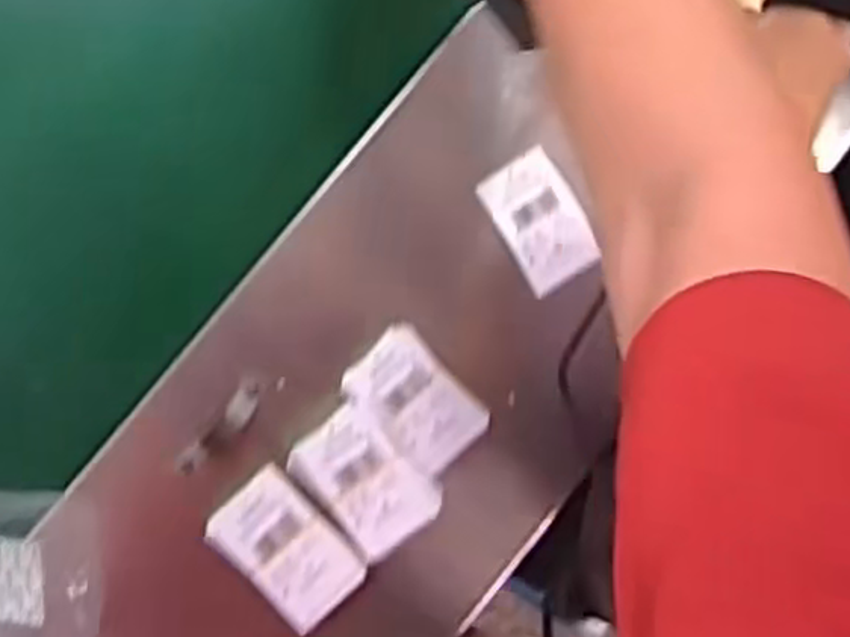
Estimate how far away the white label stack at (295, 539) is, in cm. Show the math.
Opposite edges: (232, 495), (337, 607)
Real size ≈ 9.3 cm
Apparent size = √((337 - 232)² + (607 - 495)²) = 154 px
Focal length ≈ 1060 px
Distance from the camera = focal length · real size / apparent size = 1060 · 9.3 / 154 = 64.0 cm
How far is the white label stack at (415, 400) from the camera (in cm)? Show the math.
Opposite edges: (368, 349), (466, 449)
Real size ≈ 8.5 cm
Apparent size = √((466 - 368)² + (449 - 349)²) = 140 px
Distance from the camera = focal length · real size / apparent size = 1060 · 8.5 / 140 = 64.4 cm
